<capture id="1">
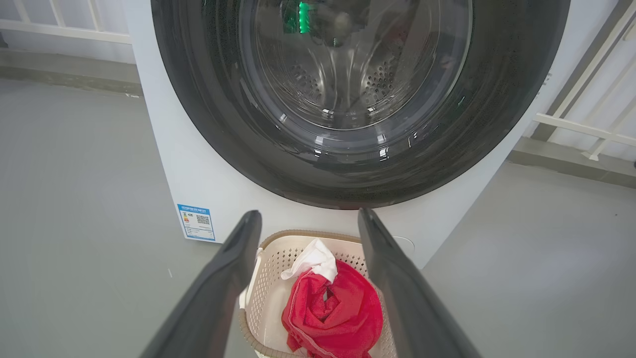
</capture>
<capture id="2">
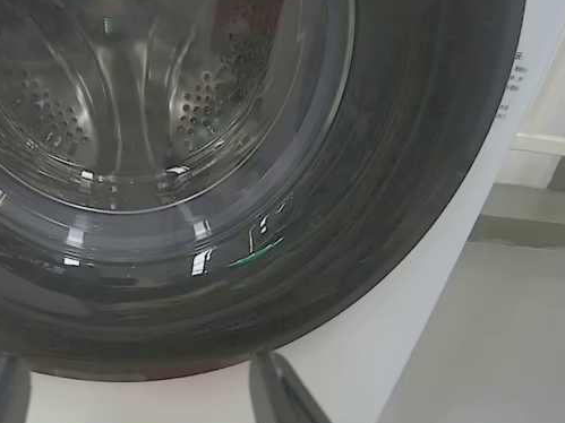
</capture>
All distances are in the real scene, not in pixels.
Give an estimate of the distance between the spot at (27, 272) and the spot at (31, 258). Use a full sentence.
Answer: In the real scene, the spot at (27, 272) and the spot at (31, 258) are separated by 0.5 inches, point to point.
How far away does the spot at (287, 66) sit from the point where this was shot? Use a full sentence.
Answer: Along the camera's viewing axis, the spot at (287, 66) is 17.1 inches out.
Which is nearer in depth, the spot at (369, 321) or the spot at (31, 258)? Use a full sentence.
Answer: Of the spot at (369, 321) and the spot at (31, 258), the shallower in depth is the spot at (31, 258).
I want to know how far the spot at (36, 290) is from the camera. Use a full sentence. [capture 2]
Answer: From where the picture was taken, the spot at (36, 290) is about 16.3 inches away.
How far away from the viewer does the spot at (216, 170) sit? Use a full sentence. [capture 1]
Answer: The spot at (216, 170) is at a depth of 17.2 inches.
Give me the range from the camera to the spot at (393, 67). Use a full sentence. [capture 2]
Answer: The spot at (393, 67) appears at a camera distance of 16.9 inches.
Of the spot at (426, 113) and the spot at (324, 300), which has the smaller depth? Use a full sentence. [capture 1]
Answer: Comparing the spot at (426, 113) with the spot at (324, 300), the nearer to the camera is the spot at (426, 113).
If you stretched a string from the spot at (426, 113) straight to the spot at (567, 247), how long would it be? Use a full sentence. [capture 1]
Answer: The vector from the spot at (426, 113) to the spot at (567, 247) has a length of 38.8 inches.
